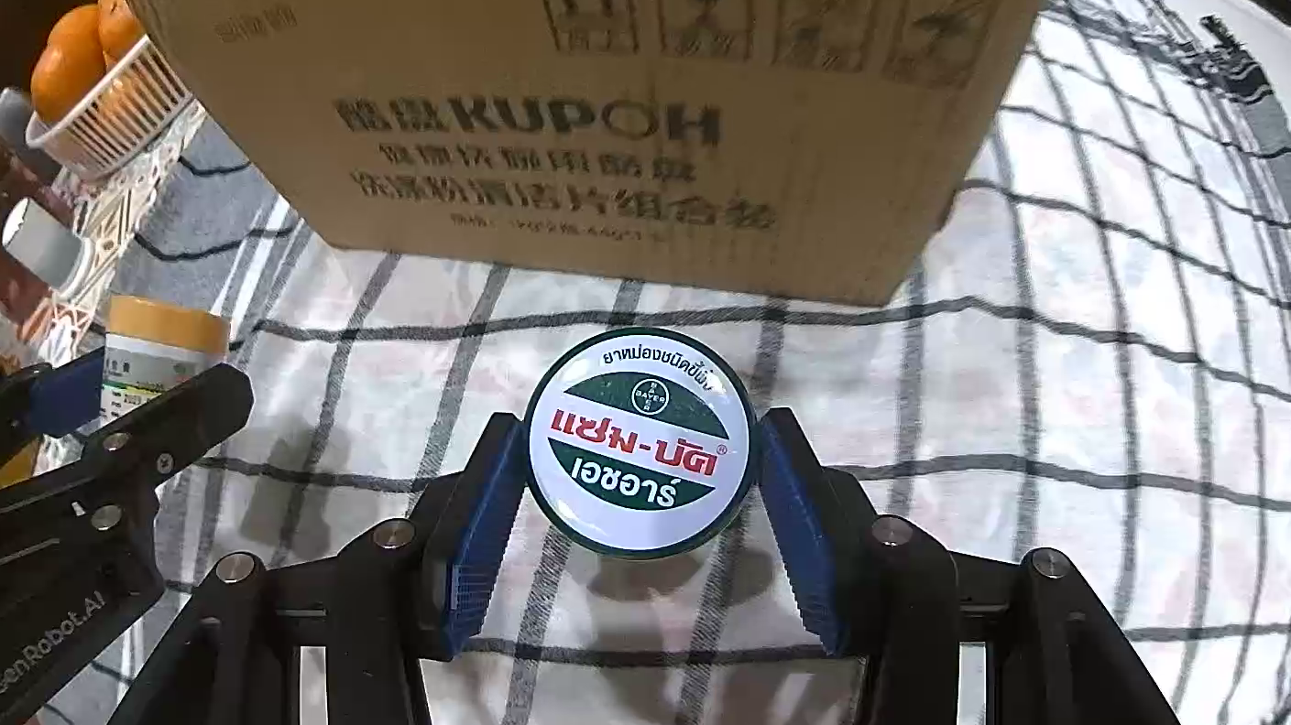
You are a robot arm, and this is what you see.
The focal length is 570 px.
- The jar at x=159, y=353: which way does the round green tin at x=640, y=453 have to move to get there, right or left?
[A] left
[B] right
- A
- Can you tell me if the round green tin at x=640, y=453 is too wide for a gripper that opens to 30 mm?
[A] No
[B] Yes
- B
